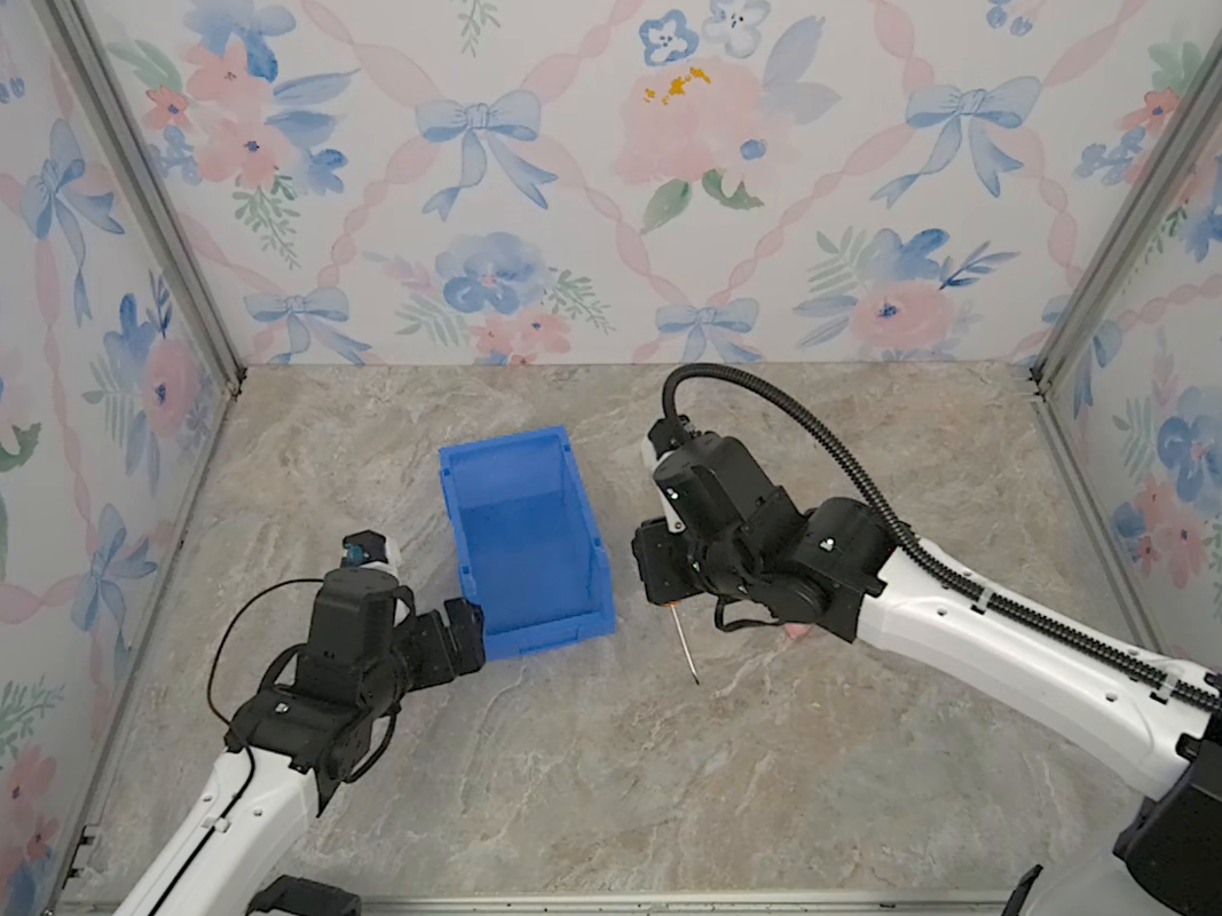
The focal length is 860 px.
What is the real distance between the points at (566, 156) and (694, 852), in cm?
77.2
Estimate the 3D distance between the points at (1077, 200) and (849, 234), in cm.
26.9
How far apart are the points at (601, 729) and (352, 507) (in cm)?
42.3
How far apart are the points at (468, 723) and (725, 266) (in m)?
0.654
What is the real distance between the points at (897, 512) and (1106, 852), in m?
0.587
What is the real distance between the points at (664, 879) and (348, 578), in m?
0.429
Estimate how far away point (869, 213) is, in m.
1.061
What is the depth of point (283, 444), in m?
1.146
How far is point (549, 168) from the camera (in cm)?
101.8
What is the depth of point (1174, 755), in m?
0.431
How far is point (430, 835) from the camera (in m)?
0.838
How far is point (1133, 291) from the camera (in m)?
1.088
